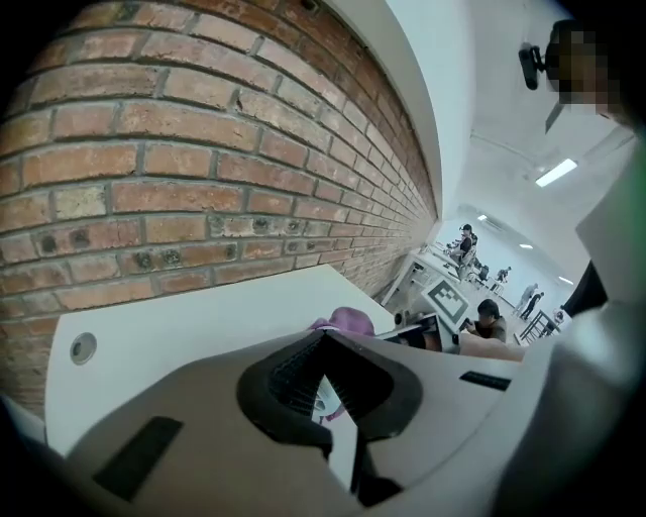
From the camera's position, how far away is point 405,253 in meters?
1.926

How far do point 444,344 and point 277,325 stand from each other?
307mm

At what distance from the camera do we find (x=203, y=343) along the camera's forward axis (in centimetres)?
21.5

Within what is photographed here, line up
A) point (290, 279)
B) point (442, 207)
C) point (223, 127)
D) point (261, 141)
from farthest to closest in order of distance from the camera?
point (442, 207) → point (290, 279) → point (261, 141) → point (223, 127)

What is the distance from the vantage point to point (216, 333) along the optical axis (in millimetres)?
243

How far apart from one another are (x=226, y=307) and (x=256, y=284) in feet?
0.349

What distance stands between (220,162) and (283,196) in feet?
0.504

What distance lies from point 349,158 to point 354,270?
0.621 m

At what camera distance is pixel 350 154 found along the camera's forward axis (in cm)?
40.4

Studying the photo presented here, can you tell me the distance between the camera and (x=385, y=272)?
5.124 ft

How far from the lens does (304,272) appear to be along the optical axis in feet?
1.699

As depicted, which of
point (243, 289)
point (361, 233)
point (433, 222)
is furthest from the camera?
point (433, 222)

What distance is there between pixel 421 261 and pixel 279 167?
66.92 inches

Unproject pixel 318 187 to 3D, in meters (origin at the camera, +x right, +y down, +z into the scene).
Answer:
(-0.007, -0.190, 0.392)

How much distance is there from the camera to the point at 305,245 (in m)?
0.480

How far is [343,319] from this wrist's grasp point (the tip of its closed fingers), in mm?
100

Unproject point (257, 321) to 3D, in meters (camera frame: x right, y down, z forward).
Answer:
(-0.138, 0.141, 0.305)

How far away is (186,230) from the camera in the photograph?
225 mm

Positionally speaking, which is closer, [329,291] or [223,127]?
[223,127]

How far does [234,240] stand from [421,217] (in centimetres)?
190.4

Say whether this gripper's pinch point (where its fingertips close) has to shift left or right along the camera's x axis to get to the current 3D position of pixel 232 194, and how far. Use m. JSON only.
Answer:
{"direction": "left", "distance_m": 0.177}

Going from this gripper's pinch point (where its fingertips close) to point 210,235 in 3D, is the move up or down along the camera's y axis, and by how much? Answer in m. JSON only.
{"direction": "up", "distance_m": 0.096}

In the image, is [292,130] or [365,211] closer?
[292,130]

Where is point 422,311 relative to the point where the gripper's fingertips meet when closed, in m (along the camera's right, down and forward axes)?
(0.123, 0.017, 0.060)

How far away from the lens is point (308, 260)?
52.9cm

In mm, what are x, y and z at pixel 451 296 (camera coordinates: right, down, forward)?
(173, 52, 162)
